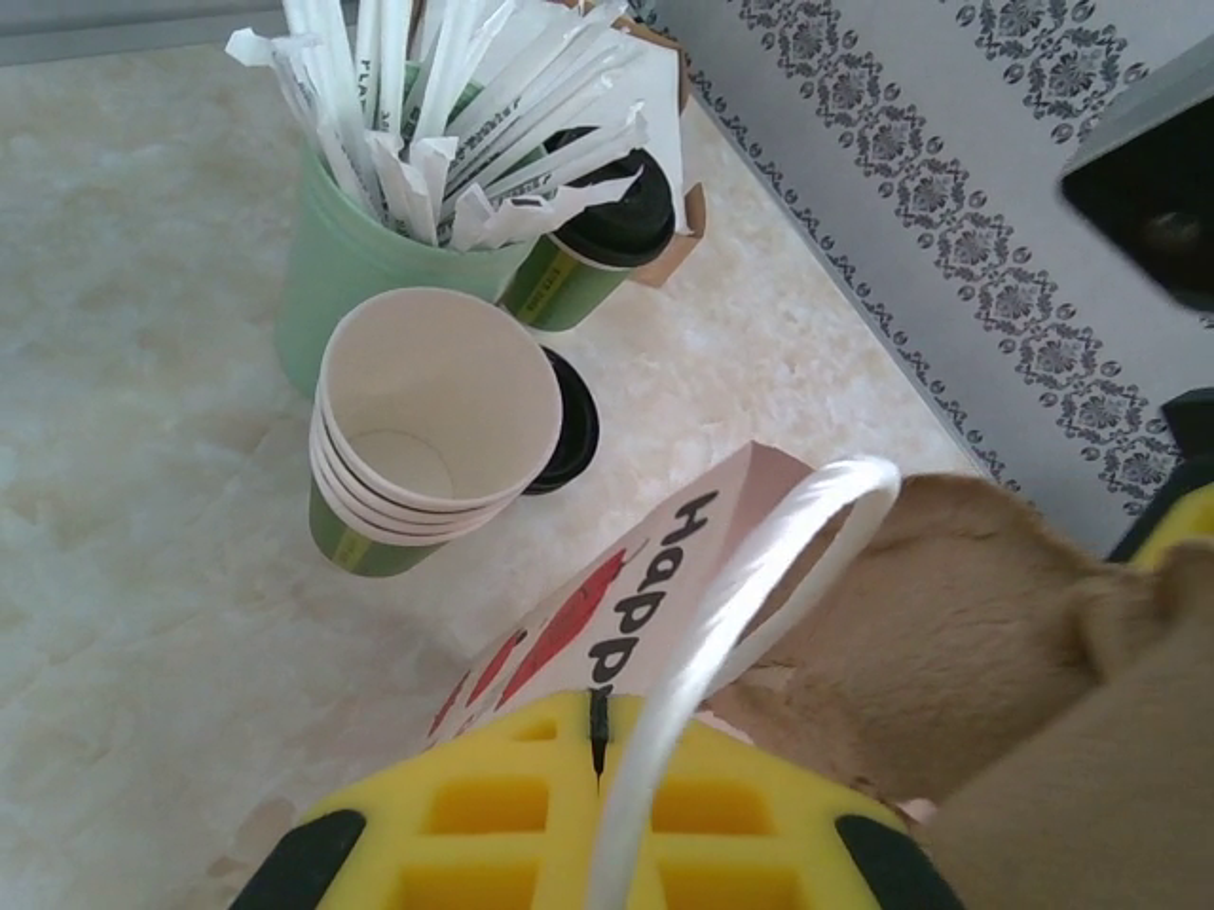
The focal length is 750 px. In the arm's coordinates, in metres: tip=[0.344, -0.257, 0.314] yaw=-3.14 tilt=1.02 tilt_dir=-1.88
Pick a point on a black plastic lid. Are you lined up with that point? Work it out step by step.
Black plastic lid: at (571, 459)
Going straight down, the gripper lands at: (297, 818)
Offset right in the picture ≈ 0.111 m
Offset up in the picture ≈ 0.191 m
Picture right, in the arm's axes = (cos(yaw), sin(yaw)) = (cos(-3.14), sin(-3.14)) = (-1.000, -0.002)
Picture up, in the arm's axes = (-sin(yaw), cos(yaw)) = (0.002, -1.000)
Move = offset right · picture right + offset up · picture up = 0.111 · (-1.000, -0.002) + 0.191 · (0.002, -1.000) = (-0.111, -0.191) m
Goal = tip + move = (0.344, -0.257) + (-0.111, -0.191) = (0.233, -0.448) m
Distance to move = √((-0.111)² + (-0.191)²) = 0.221 m
Lined up (within 0.02 m)? 0.221 ≥ 0.02, so no
